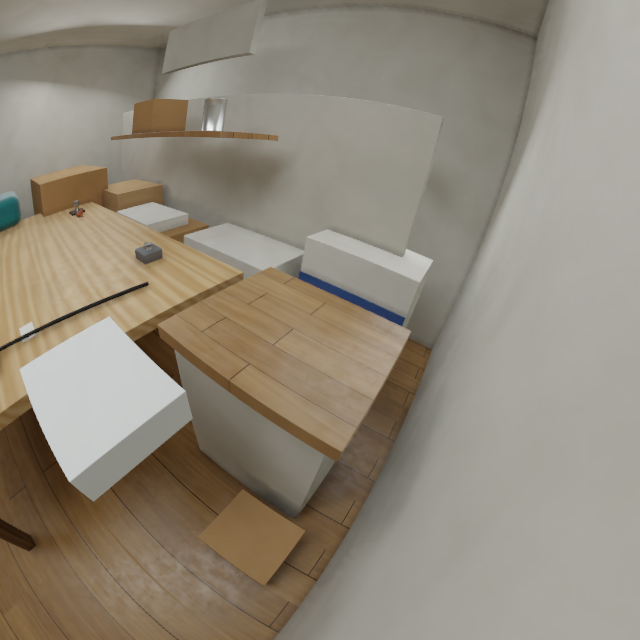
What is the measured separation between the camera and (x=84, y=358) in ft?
1.637

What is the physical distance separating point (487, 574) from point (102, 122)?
4201 millimetres

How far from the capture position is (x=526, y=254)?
1.707 feet

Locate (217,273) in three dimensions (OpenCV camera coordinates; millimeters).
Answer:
(-417, -189, 1102)

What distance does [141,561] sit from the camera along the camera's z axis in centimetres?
67.6

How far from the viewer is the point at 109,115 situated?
83.13 inches

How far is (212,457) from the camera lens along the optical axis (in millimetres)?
1135

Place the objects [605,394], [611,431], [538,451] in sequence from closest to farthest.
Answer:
[611,431], [605,394], [538,451]

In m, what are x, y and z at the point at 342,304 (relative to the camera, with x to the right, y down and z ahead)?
(0.081, -0.055, 1.019)

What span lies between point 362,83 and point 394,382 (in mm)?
2100

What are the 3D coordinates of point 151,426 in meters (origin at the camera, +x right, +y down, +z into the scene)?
(-0.320, 0.202, 0.452)

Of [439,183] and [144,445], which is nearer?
[144,445]

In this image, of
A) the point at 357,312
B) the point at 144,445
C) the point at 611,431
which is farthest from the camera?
the point at 357,312

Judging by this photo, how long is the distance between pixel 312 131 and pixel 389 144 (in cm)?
44.2

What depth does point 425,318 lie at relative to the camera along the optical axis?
2100 mm

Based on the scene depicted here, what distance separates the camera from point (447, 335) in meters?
1.542

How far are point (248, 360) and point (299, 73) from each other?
2246 mm

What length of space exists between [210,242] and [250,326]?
1.009 metres

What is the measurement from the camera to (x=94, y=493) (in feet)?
1.130

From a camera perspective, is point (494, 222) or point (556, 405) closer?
point (556, 405)

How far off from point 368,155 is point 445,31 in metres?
1.222

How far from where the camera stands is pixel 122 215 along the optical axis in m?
1.687
